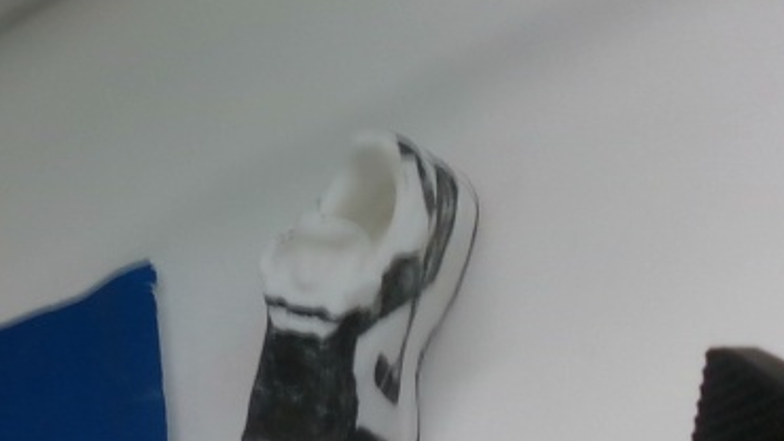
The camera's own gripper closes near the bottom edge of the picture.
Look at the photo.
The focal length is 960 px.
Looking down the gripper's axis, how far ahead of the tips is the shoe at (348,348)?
I'd say 16.5cm.
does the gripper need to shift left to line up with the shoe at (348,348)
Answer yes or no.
No
